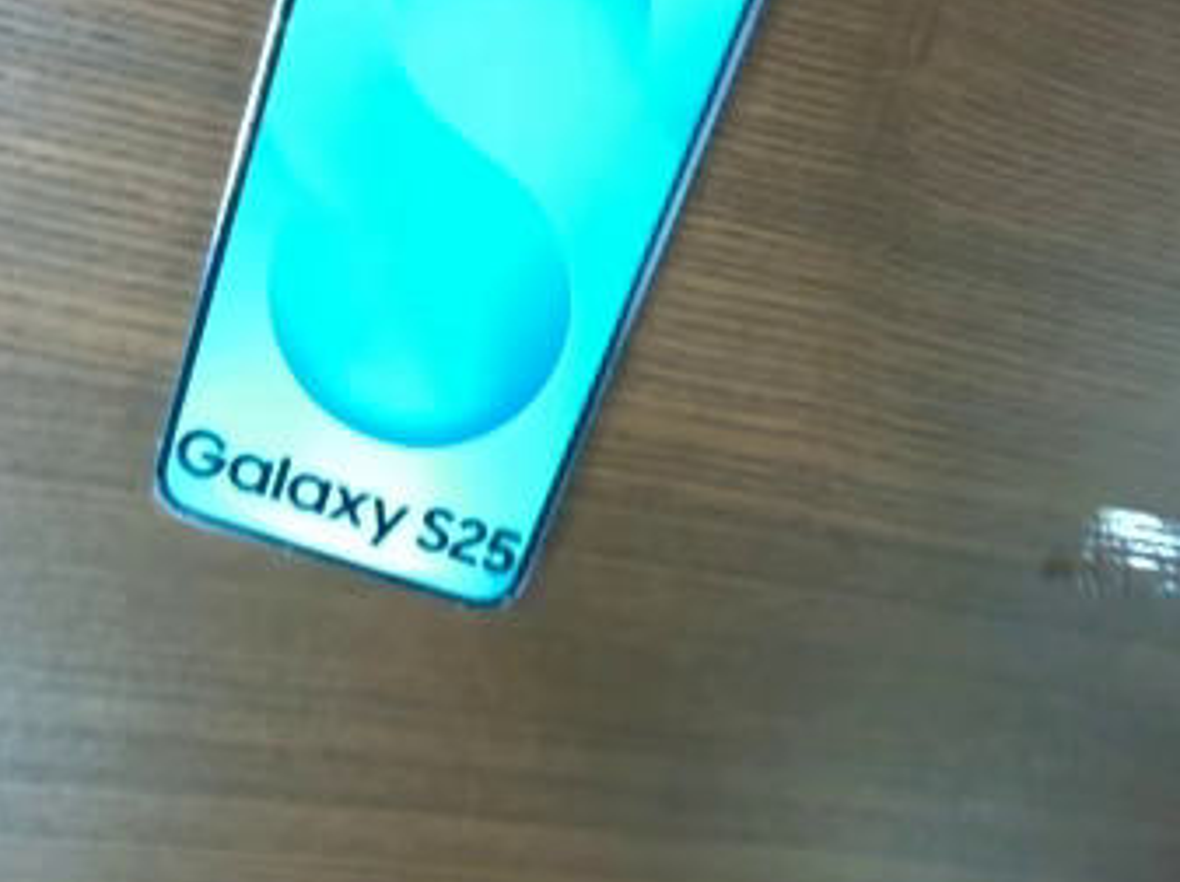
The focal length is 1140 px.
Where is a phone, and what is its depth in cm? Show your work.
Pixel: (484, 99)
Endpoints: (236, 164), (645, 286)
Size in the image = √((645 − 236)² + (286 − 164)²) = 427 px
True size ≈ 7.0 cm
Distance = focal length × true size / size in the image = 1140 × 7.0 / 427 = 18.7 cm
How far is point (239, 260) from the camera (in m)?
0.188
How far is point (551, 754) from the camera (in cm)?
24.2
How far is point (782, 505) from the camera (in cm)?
22.5
